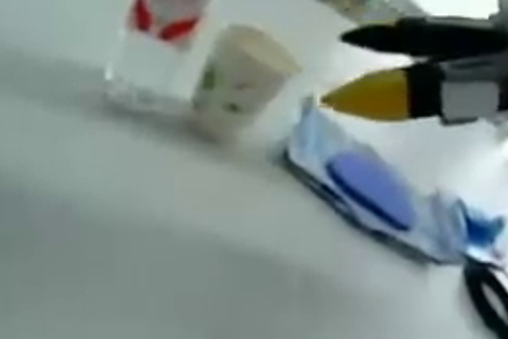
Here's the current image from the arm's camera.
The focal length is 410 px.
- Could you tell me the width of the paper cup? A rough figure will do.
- approx. 6 cm
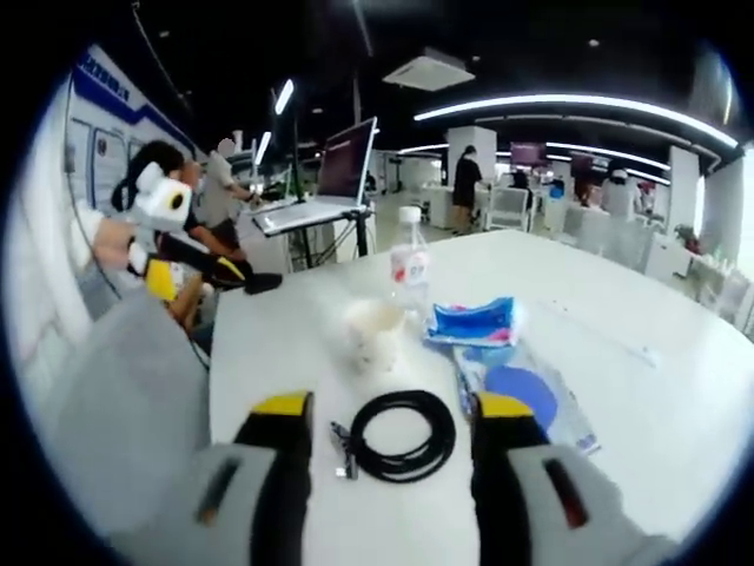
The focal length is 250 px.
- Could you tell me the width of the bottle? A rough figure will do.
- approx. 6 cm
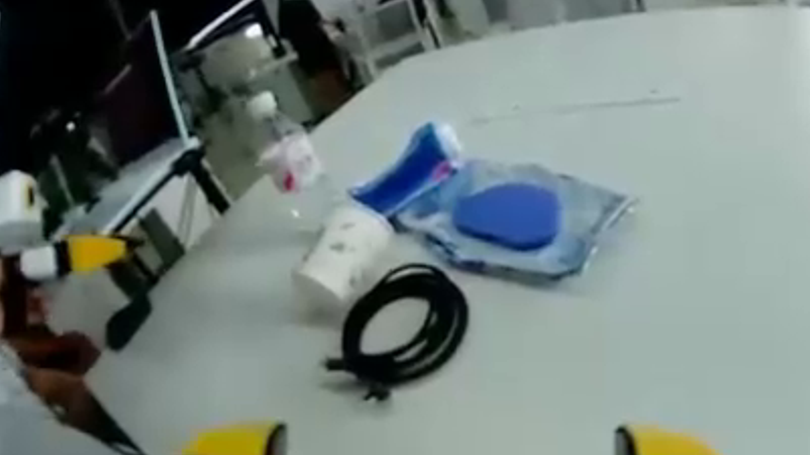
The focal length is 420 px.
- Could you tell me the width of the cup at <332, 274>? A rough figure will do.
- approx. 5 cm
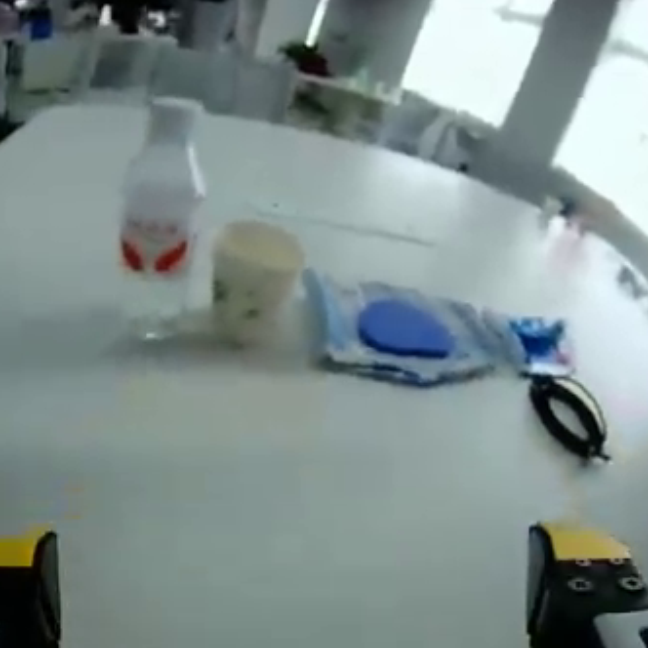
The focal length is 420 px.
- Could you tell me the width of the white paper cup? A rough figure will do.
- approx. 6 cm
